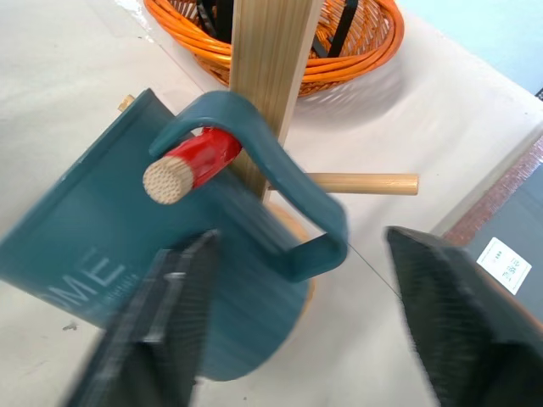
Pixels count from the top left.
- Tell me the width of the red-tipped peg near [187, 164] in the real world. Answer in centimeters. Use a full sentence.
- The red-tipped peg near [187, 164] is approximately 1.1 centimeters in width.
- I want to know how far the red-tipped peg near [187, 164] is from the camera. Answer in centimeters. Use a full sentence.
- The distance between the lens and the red-tipped peg near [187, 164] is 8.0 centimeters.
